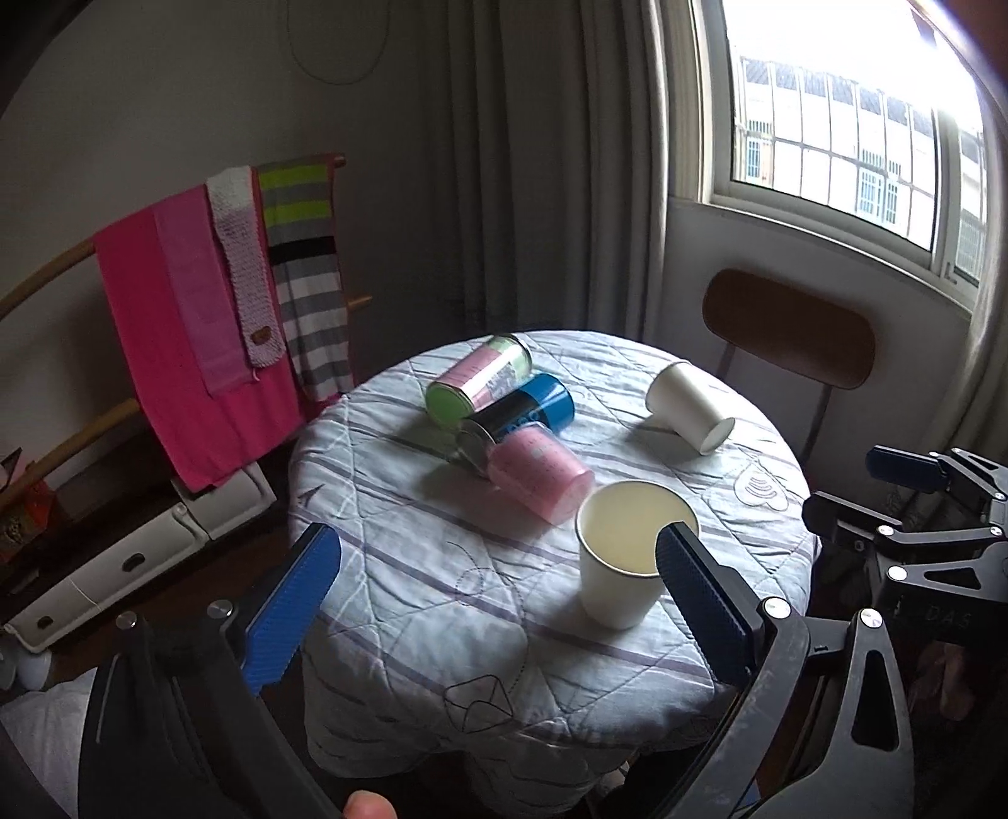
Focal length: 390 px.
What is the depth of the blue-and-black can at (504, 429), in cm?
37.7
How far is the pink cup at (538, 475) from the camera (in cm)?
31.3
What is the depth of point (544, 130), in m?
0.872
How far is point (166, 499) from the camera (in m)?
0.826
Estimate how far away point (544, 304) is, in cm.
118.3
